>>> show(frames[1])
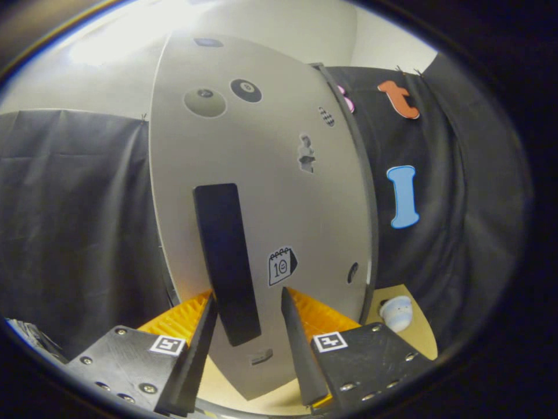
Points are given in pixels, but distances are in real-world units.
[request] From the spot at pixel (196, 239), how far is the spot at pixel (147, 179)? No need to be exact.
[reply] ~96 centimeters
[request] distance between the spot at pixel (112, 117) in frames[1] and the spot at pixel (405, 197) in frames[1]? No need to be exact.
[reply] ~151 centimeters
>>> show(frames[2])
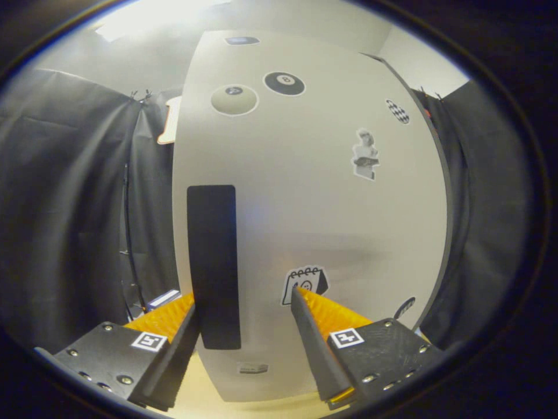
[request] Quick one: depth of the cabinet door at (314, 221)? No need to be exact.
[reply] ~15 centimeters
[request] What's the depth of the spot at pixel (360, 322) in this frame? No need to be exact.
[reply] ~8 centimeters
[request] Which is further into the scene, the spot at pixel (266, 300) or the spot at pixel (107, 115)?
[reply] the spot at pixel (107, 115)
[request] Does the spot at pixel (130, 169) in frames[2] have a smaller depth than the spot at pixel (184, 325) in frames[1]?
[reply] no
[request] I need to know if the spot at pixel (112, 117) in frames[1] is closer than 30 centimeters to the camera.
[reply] no
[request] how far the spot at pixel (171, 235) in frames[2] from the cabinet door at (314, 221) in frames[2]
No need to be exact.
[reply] ~66 centimeters
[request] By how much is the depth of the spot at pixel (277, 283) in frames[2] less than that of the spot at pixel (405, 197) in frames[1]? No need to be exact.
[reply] 55 centimeters
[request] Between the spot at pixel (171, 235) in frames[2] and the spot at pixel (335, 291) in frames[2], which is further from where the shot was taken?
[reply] the spot at pixel (171, 235) in frames[2]
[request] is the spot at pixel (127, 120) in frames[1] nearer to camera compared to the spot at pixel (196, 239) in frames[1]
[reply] no
